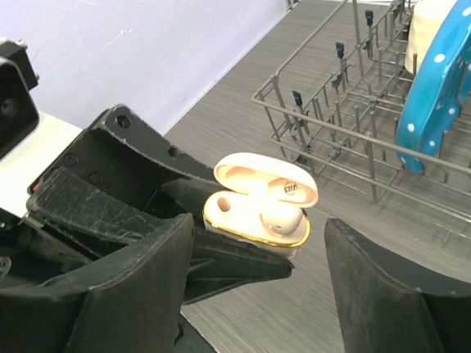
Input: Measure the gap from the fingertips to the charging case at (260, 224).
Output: 0.3 cm.
